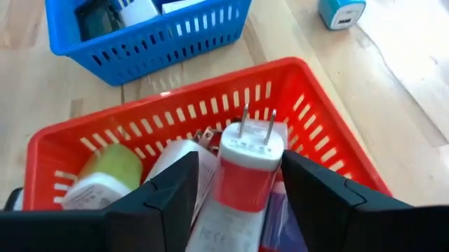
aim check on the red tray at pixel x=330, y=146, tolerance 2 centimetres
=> no
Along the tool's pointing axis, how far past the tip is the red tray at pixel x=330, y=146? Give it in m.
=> The along-axis distance from the fingertips to the red tray at pixel x=330, y=146 works out to 0.015 metres.
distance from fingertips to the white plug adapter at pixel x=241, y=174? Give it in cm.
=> Distance from the claw tips to the white plug adapter at pixel x=241, y=174 is estimated at 0.7 centimetres.
